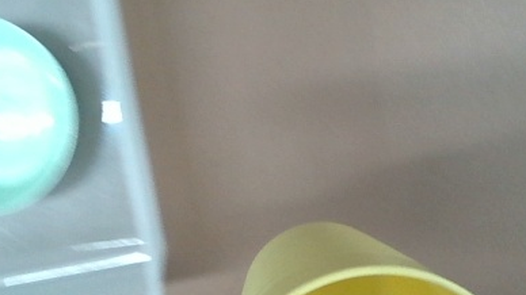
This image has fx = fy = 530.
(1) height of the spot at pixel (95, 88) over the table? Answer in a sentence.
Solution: It's 0 inches up.
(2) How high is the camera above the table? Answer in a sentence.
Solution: It's 14 inches up.
